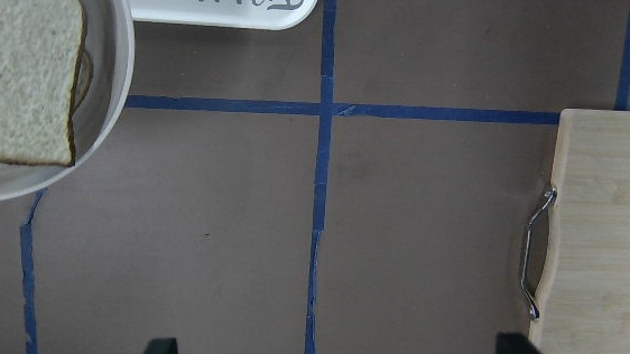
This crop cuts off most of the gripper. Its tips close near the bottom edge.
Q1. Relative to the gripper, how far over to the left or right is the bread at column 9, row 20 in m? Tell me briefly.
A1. Probably 0.156 m left.

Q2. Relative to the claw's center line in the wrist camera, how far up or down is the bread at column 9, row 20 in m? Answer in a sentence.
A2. You need 0.119 m up.

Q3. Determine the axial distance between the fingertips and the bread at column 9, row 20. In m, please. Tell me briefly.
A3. Close to 0.113 m.

